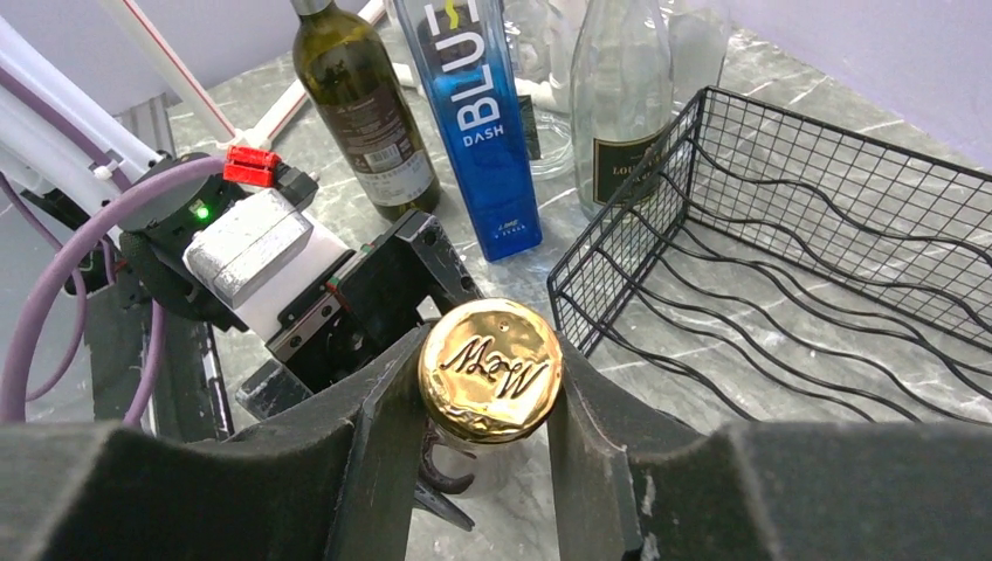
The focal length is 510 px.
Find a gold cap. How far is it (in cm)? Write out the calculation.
Pixel: (490, 353)
Edges: (490, 298), (490, 443)
Apparent span = 443 - 298 = 145 px
Actual span ≈ 3.0 cm
Distance from the camera = focal length · actual span / apparent span = 510 · 3.0 / 145 = 10.6 cm
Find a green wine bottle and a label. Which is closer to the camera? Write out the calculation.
Green wine bottle: at (342, 63), depth ≈ 38.9 cm
Label: at (391, 166), depth ≈ 46.9 cm
Compare the depths: 38.9 < 46.9
Closer to the camera: green wine bottle
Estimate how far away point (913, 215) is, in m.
0.45
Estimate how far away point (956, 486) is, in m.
0.03
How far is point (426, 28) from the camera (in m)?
0.30
